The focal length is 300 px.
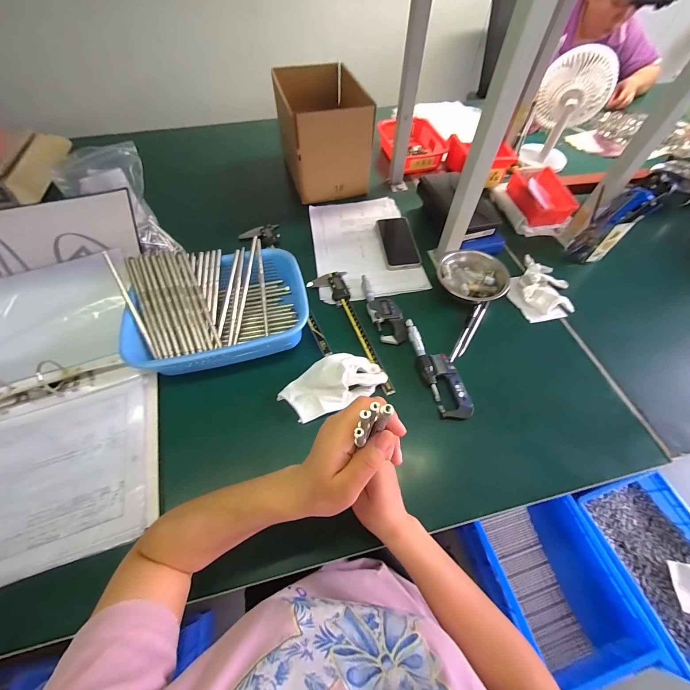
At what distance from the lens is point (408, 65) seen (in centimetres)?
58.2

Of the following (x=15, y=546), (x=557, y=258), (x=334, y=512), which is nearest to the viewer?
(x=334, y=512)

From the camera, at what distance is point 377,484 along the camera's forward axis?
1.094 ft

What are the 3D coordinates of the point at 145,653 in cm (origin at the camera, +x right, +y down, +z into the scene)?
(-13.4, 20.7, 20.1)

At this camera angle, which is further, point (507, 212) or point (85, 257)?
point (507, 212)

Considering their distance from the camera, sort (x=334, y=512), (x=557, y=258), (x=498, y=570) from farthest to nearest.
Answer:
(x=498, y=570), (x=557, y=258), (x=334, y=512)

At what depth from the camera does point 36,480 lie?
0.388m

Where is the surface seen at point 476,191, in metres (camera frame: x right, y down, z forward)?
(0.213, -0.248, 0.484)

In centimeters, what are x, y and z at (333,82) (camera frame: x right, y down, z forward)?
(-2.8, -65.2, 74.4)

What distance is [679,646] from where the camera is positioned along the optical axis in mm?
700

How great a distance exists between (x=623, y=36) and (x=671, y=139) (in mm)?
385

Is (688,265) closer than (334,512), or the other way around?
(334,512)

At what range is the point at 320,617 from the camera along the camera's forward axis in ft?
0.839

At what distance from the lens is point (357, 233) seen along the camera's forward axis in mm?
682

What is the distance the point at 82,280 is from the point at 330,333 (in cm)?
44.8

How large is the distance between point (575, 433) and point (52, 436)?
74.0 centimetres

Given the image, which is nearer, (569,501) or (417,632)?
(417,632)

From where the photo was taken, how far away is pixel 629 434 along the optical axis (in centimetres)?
42.7

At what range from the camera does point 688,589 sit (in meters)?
0.725

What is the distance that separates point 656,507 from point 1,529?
1.418 metres

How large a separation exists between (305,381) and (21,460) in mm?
389

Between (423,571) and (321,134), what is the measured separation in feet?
2.469

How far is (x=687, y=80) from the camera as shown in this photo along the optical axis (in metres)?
0.420
